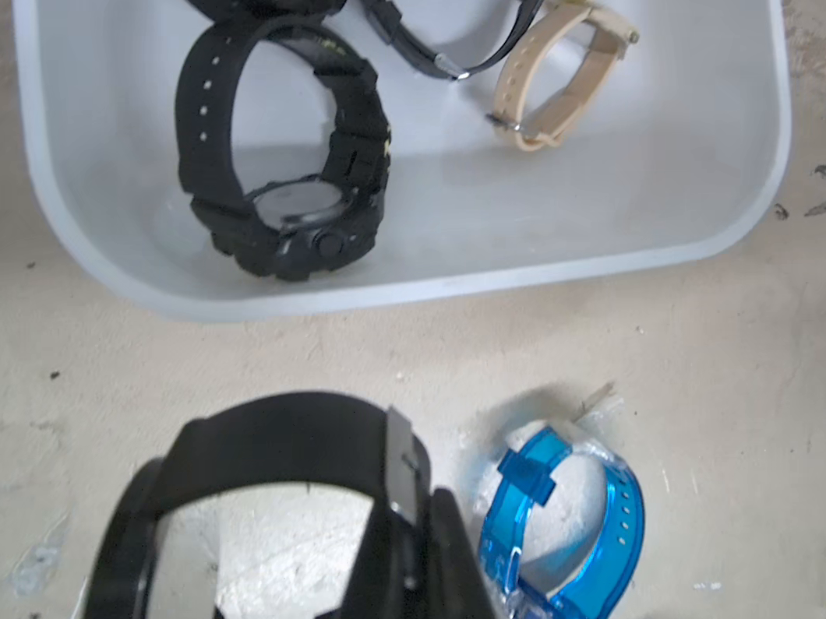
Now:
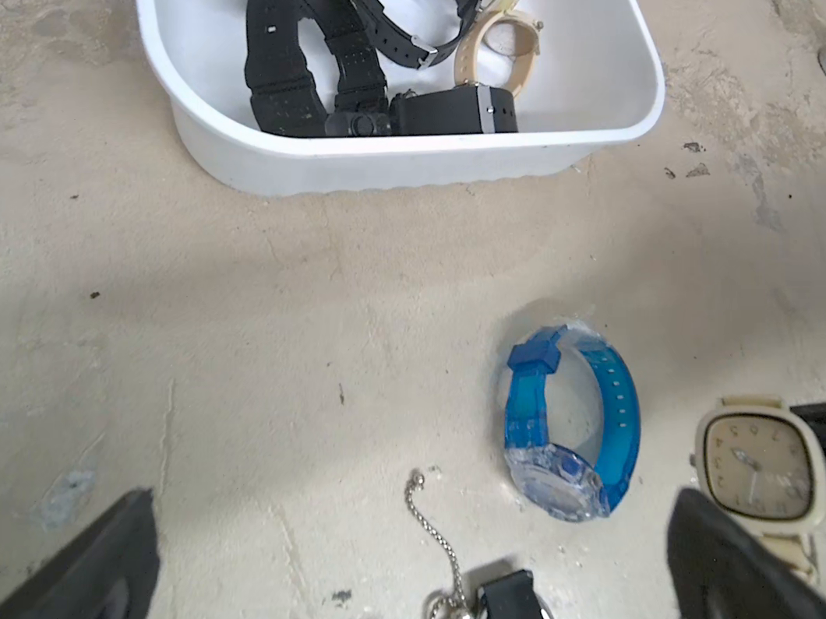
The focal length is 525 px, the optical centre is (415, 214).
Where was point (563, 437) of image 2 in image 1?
[549, 543]
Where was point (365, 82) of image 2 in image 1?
[365, 128]
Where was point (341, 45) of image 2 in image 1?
[334, 83]
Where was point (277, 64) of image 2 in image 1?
[213, 182]
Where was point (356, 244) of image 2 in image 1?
[342, 316]
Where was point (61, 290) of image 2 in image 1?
[22, 369]
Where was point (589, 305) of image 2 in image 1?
[619, 389]
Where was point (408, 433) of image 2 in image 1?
hidden
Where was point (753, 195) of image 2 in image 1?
out of view
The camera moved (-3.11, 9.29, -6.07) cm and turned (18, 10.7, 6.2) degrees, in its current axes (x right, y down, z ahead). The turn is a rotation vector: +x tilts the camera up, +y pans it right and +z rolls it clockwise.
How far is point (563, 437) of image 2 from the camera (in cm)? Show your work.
Same point in image 1: (549, 543)
Lens distortion: small, but non-square pixels can throw off triangulation
Depth ≈ 24.5 cm
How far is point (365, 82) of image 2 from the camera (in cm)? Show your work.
Same point in image 1: (365, 128)
Lens distortion: small
Corrected for the turn = (365, 128) rotated by (-18, -10.7, -6.2) degrees = (262, 306)
Disparity in y = 306 − 82 = 224 px
Pixels from centre = 306 − 214 = 92 px
Depth = (focal length × move down − pixels from centre × move ahead) / disparity = (525 × 9.29 − 92 × (-6.07)) / 224 = (4877.25 − (-558.44)) / 224 = 5435.69 / 224 = 24.3 cm
